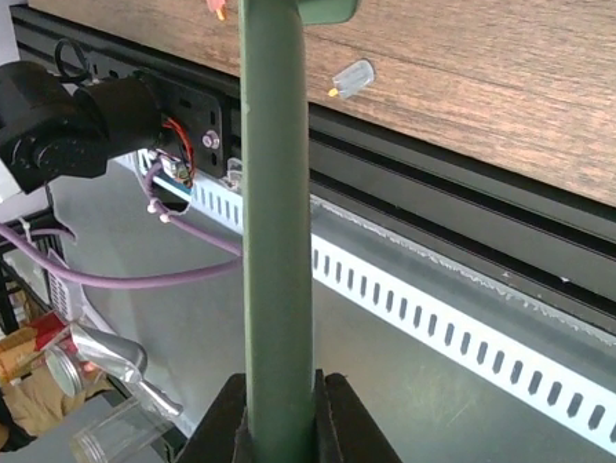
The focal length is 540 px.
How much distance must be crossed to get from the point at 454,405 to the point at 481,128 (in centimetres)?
18.7

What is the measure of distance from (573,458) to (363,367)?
0.148m

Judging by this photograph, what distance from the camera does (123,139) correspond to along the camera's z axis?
42.6 centimetres

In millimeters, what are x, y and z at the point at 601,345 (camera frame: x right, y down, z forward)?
(146, 56, 277)

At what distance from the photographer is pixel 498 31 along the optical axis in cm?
25.4

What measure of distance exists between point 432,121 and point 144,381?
0.557 m

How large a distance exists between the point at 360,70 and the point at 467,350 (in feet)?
0.595

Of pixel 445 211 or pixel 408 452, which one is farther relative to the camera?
pixel 408 452

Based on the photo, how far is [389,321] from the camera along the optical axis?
1.227 feet

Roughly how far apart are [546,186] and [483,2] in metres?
0.095

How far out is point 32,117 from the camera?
353 mm

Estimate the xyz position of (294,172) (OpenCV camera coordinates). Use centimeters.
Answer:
(-0.2, -0.8, 7.5)

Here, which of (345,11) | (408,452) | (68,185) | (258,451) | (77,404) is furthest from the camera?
(77,404)

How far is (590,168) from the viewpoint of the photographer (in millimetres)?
252

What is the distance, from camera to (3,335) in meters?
1.245

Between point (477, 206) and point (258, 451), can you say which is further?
point (477, 206)

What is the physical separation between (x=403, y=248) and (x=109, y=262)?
0.469 metres

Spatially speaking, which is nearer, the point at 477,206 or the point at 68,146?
the point at 477,206

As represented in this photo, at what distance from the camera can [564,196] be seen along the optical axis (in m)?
0.266

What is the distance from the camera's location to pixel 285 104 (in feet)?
0.249

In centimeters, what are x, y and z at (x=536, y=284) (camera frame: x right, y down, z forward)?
(12.0, 2.7, 28.9)

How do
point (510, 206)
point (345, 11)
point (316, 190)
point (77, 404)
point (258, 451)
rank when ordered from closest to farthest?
point (258, 451), point (345, 11), point (510, 206), point (316, 190), point (77, 404)

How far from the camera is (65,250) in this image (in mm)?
786
